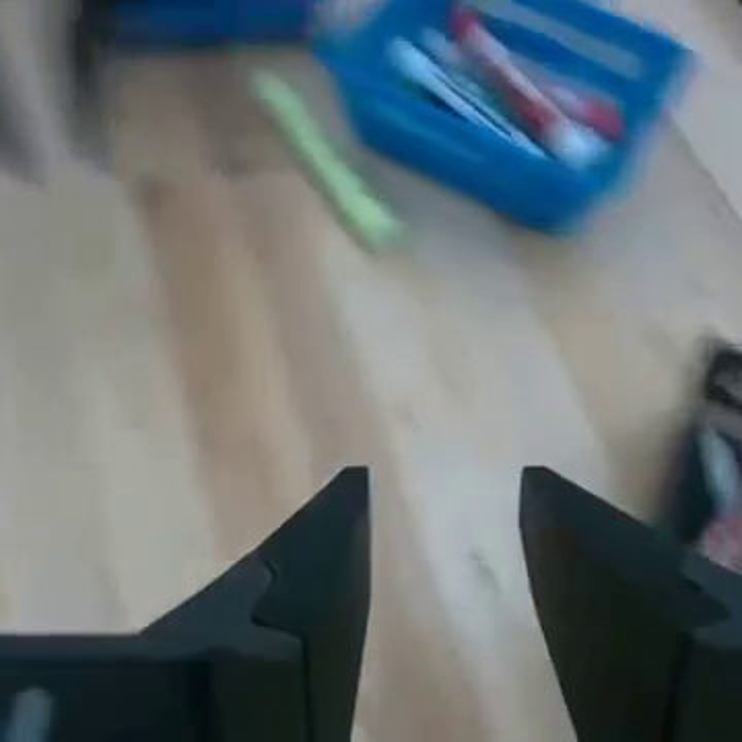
<question>Tell me the sideways offset of the green marker at pixel (372, 223) relative to the end effector. A rough figure will do.</question>
<answer>16 mm left</answer>
<question>Would the hand remain short of the green marker at pixel (372, 223) following a 110 mm forward move along its axis? Reply YES or NO.</question>
<answer>YES</answer>
